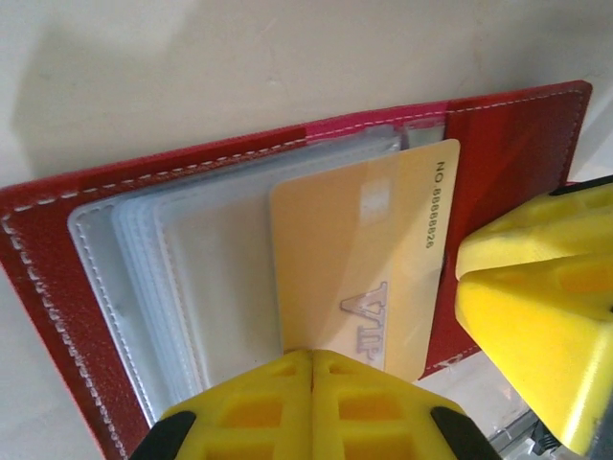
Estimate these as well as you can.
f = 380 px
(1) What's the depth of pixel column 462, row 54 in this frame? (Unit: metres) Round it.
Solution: around 0.10m
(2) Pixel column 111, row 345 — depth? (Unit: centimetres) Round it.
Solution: around 7cm
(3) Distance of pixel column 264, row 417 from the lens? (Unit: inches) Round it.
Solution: around 3in
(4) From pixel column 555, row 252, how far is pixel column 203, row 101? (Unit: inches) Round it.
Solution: around 4in
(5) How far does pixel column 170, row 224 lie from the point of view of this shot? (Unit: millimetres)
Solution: around 64mm
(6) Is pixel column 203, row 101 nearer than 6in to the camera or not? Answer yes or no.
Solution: yes
